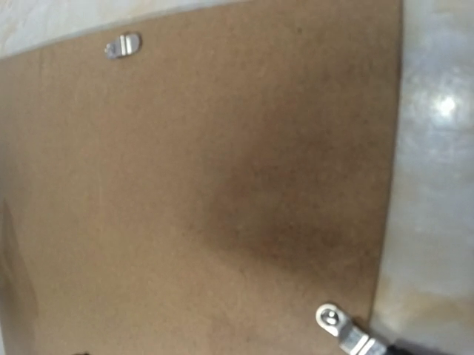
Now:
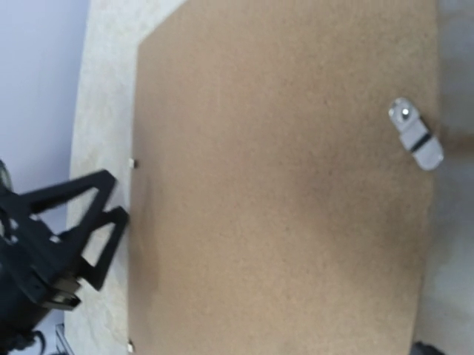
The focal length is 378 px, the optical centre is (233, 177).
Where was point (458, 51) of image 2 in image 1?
[404, 166]
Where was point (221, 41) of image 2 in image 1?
[69, 111]
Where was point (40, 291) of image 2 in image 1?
out of view
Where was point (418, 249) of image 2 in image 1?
out of view
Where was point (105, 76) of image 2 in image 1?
out of view
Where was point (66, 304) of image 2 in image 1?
out of view
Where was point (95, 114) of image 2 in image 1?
out of view
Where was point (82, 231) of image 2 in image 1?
out of view
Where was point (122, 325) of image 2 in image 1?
out of view
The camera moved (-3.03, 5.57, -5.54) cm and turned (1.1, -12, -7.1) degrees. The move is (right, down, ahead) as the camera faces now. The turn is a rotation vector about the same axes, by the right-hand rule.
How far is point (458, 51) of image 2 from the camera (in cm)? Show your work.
Same point in image 1: (404, 166)
Lens distortion: too large to triangulate
Estimated depth ≈ 13.3 cm
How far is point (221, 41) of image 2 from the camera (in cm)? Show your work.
Same point in image 1: (69, 111)
Lens distortion: too large to triangulate
Estimated depth ≈ 24.8 cm
